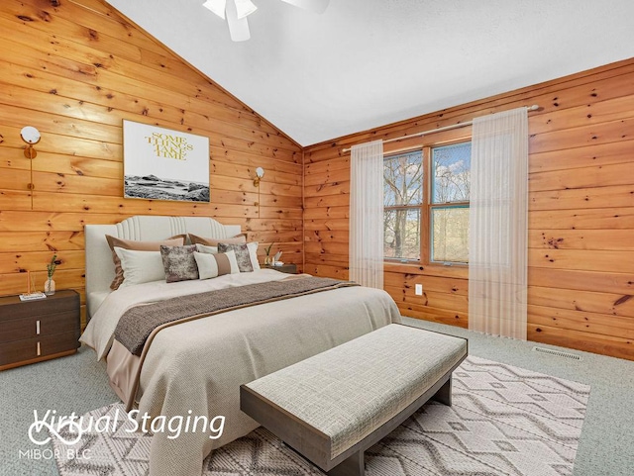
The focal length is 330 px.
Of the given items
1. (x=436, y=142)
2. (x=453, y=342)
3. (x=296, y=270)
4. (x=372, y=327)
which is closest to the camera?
(x=453, y=342)

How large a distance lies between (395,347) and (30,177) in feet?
10.9

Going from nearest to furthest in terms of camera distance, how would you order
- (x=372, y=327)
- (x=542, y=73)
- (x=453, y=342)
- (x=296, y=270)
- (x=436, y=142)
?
(x=453, y=342) → (x=372, y=327) → (x=542, y=73) → (x=436, y=142) → (x=296, y=270)

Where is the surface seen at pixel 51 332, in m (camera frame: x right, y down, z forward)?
(-2.15, 0.76, 2.66)

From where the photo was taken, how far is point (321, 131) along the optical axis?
473cm

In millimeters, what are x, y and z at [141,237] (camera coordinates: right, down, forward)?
(-1809, -10, 3387)

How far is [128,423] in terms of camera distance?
186 cm

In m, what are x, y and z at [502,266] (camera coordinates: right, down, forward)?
(1.84, 0.29, 3.27)

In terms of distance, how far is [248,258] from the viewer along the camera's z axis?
3.49 meters

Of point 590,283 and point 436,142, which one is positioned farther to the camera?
point 436,142

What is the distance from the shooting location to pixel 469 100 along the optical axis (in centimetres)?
352

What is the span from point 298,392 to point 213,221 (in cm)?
305

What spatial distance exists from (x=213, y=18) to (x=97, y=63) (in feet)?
4.02

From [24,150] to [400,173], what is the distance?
12.8 feet

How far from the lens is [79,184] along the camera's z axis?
10.3 feet

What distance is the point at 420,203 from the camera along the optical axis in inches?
160

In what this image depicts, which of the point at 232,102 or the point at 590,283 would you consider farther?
the point at 232,102

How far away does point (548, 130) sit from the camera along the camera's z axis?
10.1 feet

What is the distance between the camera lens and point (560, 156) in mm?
3004

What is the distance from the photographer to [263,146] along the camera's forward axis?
474 cm

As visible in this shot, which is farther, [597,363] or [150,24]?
[150,24]

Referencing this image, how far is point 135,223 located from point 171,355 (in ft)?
7.70

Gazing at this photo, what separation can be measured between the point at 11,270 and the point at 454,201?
4.36m
